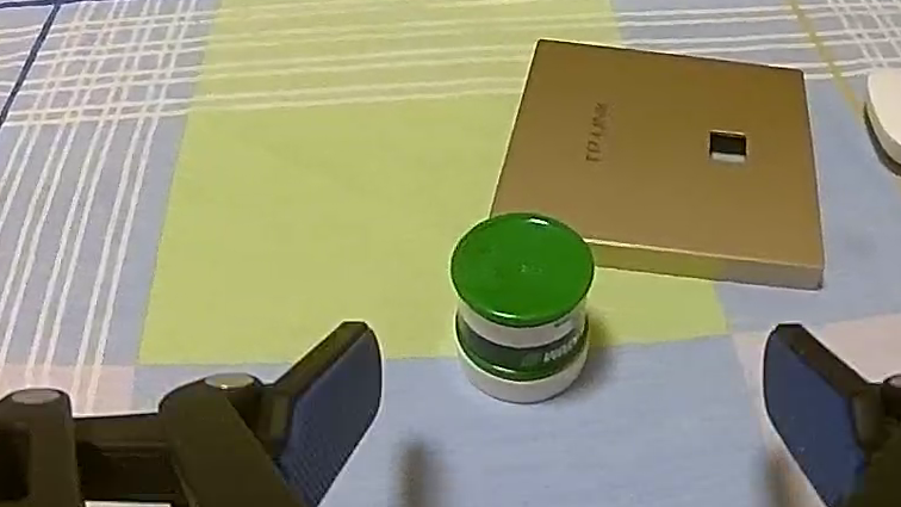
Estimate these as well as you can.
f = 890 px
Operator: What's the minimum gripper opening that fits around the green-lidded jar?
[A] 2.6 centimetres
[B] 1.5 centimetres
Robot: A
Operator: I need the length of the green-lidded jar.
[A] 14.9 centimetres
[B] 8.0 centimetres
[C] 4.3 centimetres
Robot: C
